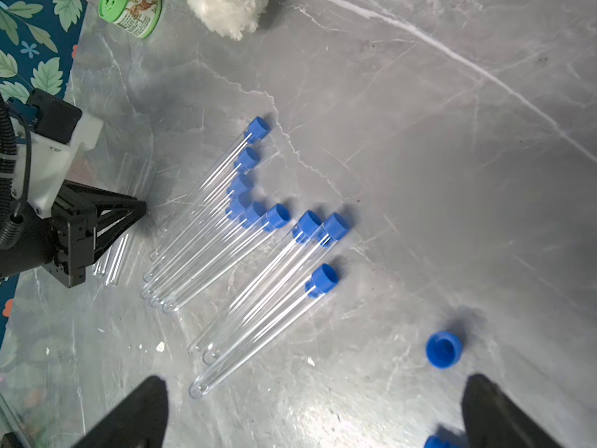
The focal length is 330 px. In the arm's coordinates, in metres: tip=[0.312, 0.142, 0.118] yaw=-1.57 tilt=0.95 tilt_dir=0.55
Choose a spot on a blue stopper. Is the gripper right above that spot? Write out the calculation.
Blue stopper: at (322, 278)
Going straight down, the gripper lands at: (423, 359)
Error right in the image ≈ -0.054 m
Error up in the image ≈ 0.041 m
Image right, in the arm's axes = (cos(yaw), sin(yaw)) = (cos(-1.57), sin(-1.57)) = (0.001, -1.000)
Image up, in the arm's axes = (-sin(yaw), cos(yaw)) = (1.000, 0.001)
Move = error right × image right + error up × image up = -0.054 × (0.001, -1.000) + 0.041 × (1.000, 0.001) = (0.041, 0.054) m
Goal = tip + move = (0.312, 0.142) + (0.041, 0.054) = (0.353, 0.196) m
Distance to move = √(0.041² + 0.054²) = 0.068 m
Lined up (within 0.02 m)? 0.068 ≥ 0.02, so no
